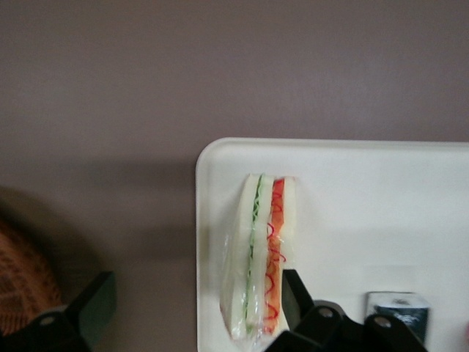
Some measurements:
The reddish-brown wicker basket at (x=22, y=281): lateral and vertical shift needed to align the TCP? Tell me briefly.
Answer: Roughly 18.8cm left and 5.9cm down.
How far must the jaws travel forward to reach the level of the reddish-brown wicker basket at (x=22, y=281)? Tell me briefly.
Answer: That'd be 9.4cm.
Would the tool's pointing direction hit within 2.1cm of the sandwich at (x=259, y=253)?
Answer: No.
left/right distance from the fingertips to the cream tray at (x=366, y=213)
Tell me briefly.
Answer: Something like 15.2cm right.
How much distance separates the camera from the cream tray at (x=366, y=213)? Tell me briefly.
Answer: 30.3cm.
